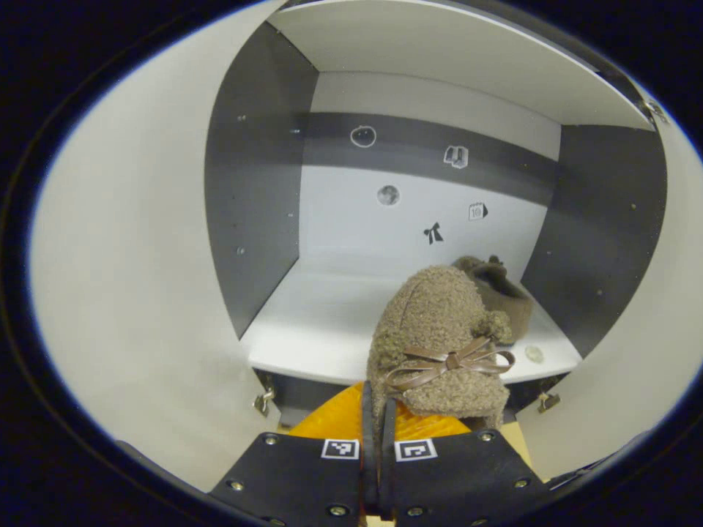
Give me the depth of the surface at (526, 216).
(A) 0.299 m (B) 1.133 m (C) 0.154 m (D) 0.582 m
(A) 0.299 m
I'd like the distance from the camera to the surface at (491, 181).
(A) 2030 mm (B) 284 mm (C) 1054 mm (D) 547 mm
(B) 284 mm
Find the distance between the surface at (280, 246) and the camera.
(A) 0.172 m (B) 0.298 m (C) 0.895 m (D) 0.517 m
(B) 0.298 m
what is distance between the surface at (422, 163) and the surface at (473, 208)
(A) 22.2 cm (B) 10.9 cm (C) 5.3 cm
(B) 10.9 cm
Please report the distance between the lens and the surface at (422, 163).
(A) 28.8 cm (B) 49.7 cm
(A) 28.8 cm
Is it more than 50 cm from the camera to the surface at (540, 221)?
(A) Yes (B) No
(B) No
